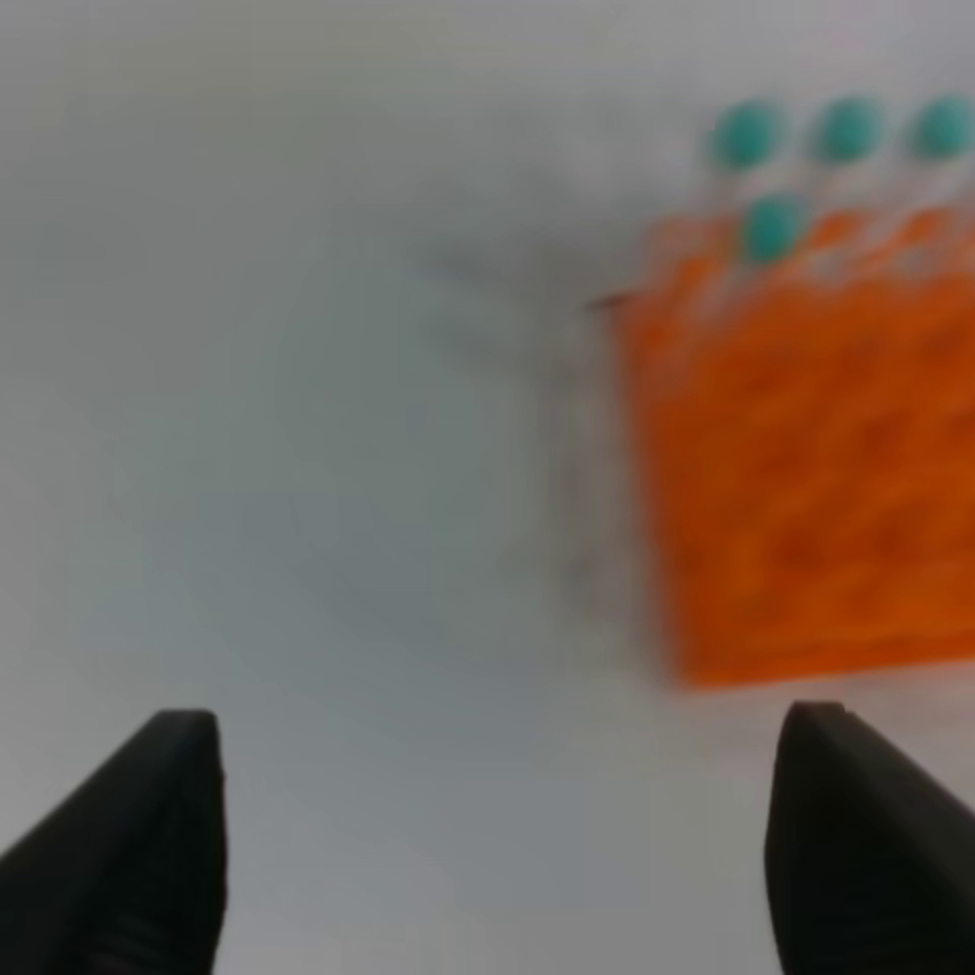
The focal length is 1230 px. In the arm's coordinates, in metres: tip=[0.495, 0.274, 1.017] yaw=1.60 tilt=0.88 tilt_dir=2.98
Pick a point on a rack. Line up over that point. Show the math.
Rack: pixel (862, 468)
Where the gripper would land: below the image
Gap right in the image ≈ 0.213 m
Gap up in the image ≈ 0.189 m
Image right, in the arm's axes = (cos(yaw), sin(yaw)) = (cos(1.60), sin(1.60)) = (-0.029, 1.000)
Image up, in the arm's axes = (-sin(yaw), cos(yaw)) = (-1.000, -0.029)
Move = gap right · image right + gap up · image up = 0.213 · (-0.029, 1.000) + 0.189 · (-1.000, -0.029) = (-0.195, 0.208) m
Target = tip + move = (0.495, 0.274) + (-0.195, 0.208) = (0.300, 0.482) m
Length of the move = √((-0.195)² + 0.208²) = 0.285 m
Lined up before moving (within 0.02 m)? 0.285 ≥ 0.02, so no
